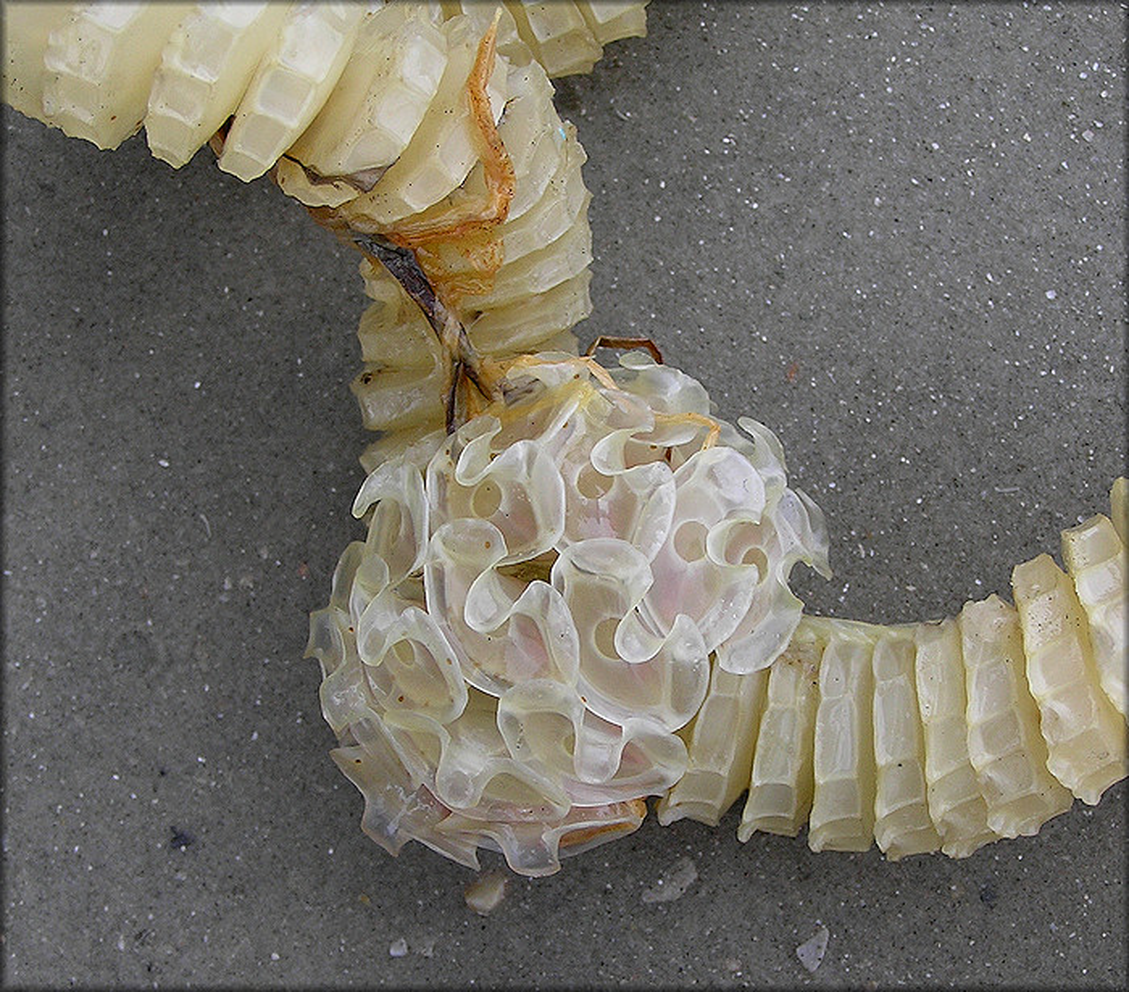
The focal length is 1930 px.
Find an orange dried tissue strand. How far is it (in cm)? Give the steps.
Location: (492, 168)
Opposite edges: (454, 239), (499, 10)
Size in pixels = √((499 - 454)² + (239 - 10)²) = 233 px
True size ≈ 3.0 cm
Distance from the camera = focal length × true size / size in pixels = 1930 × 3.0 / 233 = 24.8 cm
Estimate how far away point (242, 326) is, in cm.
29.5
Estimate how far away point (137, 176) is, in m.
0.294
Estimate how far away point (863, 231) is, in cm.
29.7
